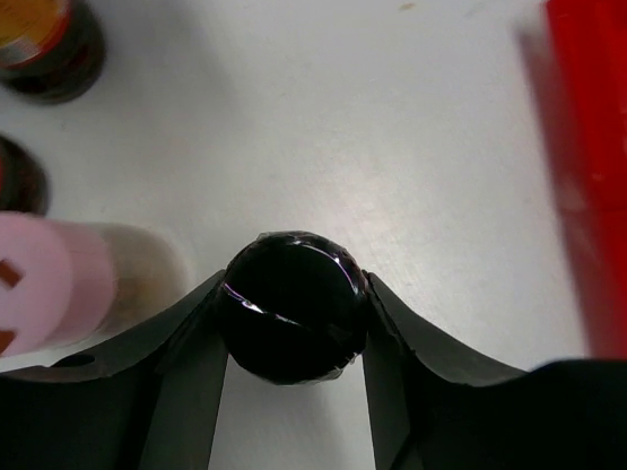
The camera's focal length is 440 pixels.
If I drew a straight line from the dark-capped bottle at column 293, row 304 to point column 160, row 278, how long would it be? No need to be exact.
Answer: Approximately 15 cm.
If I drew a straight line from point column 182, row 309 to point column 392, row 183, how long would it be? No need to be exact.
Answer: Approximately 17 cm.
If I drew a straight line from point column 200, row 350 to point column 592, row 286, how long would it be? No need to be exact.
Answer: Approximately 24 cm.
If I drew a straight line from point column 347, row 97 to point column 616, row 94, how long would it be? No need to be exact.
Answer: Approximately 14 cm.
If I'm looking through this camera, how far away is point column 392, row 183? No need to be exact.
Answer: It's 25 cm away.
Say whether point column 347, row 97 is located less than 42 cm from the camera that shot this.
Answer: Yep
